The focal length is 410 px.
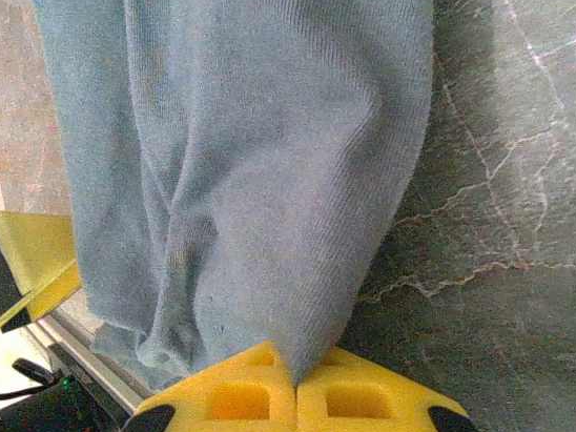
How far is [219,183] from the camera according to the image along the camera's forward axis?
127 millimetres

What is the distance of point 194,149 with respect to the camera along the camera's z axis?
12.5cm

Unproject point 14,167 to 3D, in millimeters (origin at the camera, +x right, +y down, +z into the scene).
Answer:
(-295, -52, 447)

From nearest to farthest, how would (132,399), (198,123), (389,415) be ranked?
1. (389,415)
2. (198,123)
3. (132,399)

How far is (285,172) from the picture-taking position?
0.10m

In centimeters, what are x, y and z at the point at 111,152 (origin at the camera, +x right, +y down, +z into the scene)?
(-7.1, -2.5, 16.6)

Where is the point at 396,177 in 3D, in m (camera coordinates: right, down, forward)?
(0.024, -0.008, 0.088)

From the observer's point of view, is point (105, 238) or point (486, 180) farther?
point (105, 238)

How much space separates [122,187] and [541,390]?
0.15 meters

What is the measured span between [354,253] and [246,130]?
5.0 centimetres

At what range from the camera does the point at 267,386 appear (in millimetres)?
71

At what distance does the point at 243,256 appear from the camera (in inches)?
4.44

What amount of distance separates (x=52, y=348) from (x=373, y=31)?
0.48 meters

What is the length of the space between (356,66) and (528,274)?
5.9cm

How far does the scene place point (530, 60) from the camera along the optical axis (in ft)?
0.26

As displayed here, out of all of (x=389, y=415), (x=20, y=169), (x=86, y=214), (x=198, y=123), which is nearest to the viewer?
(x=389, y=415)

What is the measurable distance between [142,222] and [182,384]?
109 millimetres

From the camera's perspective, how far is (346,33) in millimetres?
90

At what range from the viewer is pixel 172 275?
146mm

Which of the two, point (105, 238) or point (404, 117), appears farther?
point (105, 238)

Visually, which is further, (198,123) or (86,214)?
(86,214)

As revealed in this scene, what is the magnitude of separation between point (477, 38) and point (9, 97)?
17.79 inches

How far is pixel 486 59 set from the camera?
84 millimetres
